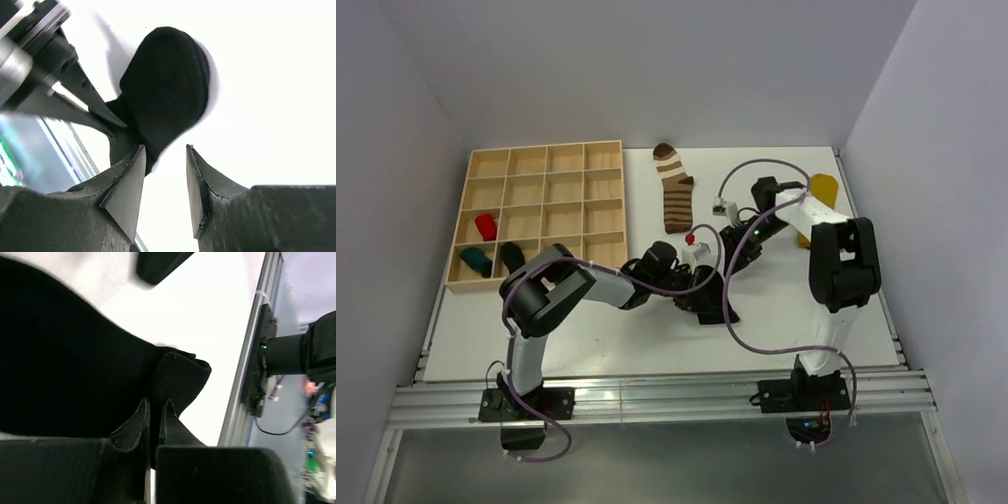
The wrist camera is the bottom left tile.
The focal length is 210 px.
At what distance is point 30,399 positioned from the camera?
109 mm

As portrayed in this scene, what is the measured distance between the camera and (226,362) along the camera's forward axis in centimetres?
27.5

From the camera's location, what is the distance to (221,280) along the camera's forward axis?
10.58 inches

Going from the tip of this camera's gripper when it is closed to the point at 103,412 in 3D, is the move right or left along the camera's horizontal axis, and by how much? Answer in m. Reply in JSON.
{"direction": "left", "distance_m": 0.037}

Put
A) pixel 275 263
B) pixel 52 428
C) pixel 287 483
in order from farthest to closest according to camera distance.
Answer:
pixel 275 263, pixel 52 428, pixel 287 483

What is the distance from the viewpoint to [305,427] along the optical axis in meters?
0.63

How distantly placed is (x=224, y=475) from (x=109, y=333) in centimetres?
13.0

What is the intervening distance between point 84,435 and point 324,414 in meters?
0.81

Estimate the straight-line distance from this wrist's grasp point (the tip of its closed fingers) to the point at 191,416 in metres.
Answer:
0.08

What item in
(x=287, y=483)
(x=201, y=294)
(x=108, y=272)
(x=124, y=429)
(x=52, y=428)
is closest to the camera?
(x=287, y=483)

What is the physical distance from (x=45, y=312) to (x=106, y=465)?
0.11 m

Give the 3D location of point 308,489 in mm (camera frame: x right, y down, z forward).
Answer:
(449, 351, 647)

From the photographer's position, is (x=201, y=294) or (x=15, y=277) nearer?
(x=15, y=277)

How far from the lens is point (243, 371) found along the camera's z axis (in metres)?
0.31

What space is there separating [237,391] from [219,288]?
0.14 metres

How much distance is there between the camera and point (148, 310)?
17.4 centimetres

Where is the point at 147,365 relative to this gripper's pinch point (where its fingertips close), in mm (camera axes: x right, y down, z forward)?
(-10, -29, 15)

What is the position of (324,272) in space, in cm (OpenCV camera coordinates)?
(36.4, -24.7, 47.1)

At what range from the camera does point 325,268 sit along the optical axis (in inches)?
18.24

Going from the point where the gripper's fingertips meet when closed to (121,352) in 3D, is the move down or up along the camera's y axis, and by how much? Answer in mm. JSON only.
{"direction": "up", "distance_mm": 37}

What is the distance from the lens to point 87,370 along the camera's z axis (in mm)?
130

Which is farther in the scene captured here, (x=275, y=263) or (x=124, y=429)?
(x=275, y=263)

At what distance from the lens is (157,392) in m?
0.15

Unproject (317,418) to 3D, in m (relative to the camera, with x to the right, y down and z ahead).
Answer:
(0.510, 0.133, 0.687)

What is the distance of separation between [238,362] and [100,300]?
0.23m

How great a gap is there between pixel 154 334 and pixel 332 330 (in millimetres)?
235

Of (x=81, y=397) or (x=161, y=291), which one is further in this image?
(x=161, y=291)
